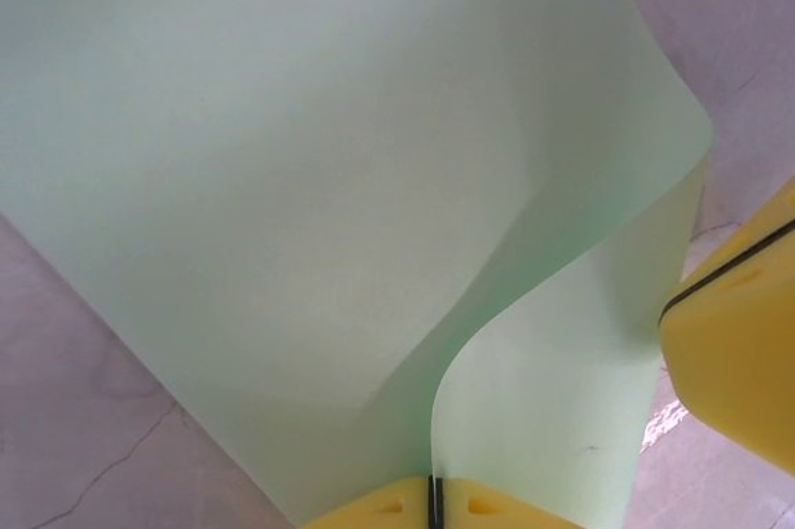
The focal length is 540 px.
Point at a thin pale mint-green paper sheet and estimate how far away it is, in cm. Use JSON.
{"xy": [301, 179], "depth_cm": 7.7}
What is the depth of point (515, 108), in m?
0.088
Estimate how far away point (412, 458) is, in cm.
9.2
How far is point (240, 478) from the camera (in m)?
0.082
